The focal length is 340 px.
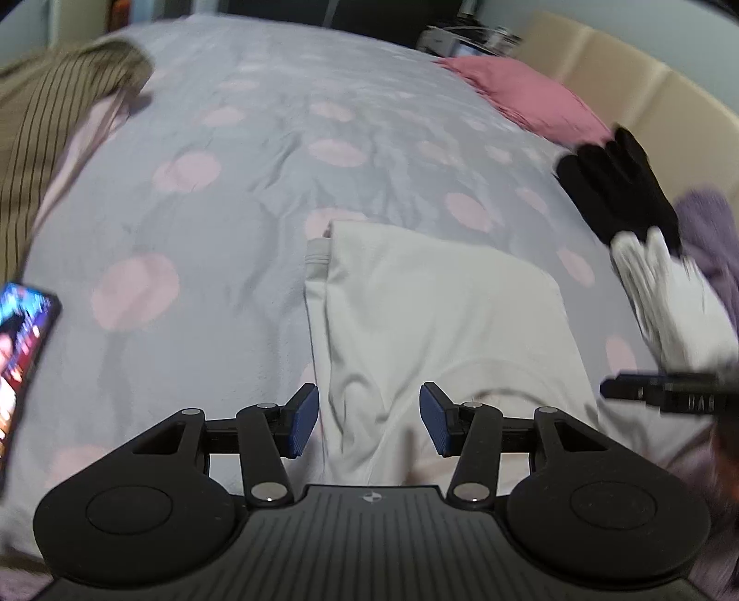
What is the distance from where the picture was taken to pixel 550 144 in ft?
2.842

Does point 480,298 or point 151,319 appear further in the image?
point 480,298

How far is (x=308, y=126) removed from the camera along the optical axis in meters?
0.429

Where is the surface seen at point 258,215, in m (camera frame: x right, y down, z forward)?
(-0.101, -0.084, 0.294)

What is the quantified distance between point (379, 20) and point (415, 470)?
105.48 inches

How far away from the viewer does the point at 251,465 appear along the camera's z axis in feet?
0.228

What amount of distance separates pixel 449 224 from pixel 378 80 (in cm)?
57.3

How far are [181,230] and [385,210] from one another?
0.669 ft

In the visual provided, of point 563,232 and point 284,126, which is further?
point 563,232

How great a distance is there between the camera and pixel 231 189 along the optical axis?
303mm

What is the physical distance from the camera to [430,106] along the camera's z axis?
672 mm

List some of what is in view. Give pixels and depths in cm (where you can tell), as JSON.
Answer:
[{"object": "pink pillow", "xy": [531, 100], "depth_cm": 88.7}, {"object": "cream t-shirt", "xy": [434, 315]}, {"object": "lit phone", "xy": [19, 352]}]

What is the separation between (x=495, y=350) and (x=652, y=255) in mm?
377

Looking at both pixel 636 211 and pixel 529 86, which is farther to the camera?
pixel 529 86

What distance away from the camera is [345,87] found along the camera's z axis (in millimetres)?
596

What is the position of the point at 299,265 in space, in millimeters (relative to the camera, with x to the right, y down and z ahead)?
(-57, -34, 274)

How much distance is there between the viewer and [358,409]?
0.205 meters

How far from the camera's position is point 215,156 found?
1.079ft
